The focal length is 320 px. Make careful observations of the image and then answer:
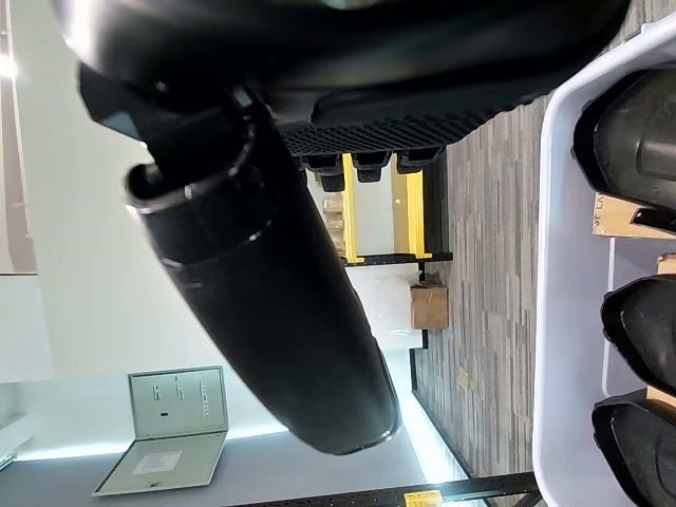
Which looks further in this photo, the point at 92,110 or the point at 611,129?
the point at 611,129

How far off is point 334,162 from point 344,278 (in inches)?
3.60

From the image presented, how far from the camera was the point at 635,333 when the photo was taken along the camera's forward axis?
1.137 feet

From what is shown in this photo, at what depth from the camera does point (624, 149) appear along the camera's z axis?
297 millimetres

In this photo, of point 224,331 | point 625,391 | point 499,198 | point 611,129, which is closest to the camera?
point 224,331

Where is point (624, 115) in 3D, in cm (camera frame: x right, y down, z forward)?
(27.7, -14.2, 29.2)

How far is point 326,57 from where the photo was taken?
51mm

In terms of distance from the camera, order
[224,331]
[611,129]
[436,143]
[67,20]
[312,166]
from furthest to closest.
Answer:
1. [611,129]
2. [312,166]
3. [436,143]
4. [224,331]
5. [67,20]

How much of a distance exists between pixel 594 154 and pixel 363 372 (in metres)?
0.393

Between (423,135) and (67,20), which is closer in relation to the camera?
(67,20)

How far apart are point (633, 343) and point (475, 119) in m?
0.431

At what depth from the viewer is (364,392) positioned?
8.3cm

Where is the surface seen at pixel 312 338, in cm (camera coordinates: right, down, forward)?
(-0.4, 1.6, 6.8)

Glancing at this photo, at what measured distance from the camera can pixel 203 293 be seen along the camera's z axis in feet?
0.198

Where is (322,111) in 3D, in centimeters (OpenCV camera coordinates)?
(-0.2, -3.0, 6.2)

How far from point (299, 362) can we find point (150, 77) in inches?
2.31

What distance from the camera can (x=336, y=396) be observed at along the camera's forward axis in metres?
0.078

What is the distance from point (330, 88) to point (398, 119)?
0.019 metres

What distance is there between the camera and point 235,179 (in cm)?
5.2

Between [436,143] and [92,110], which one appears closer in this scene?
[92,110]

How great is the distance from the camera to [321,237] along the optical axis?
0.218 ft

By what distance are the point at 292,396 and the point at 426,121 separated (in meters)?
0.071

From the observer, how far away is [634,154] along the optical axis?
28.8cm
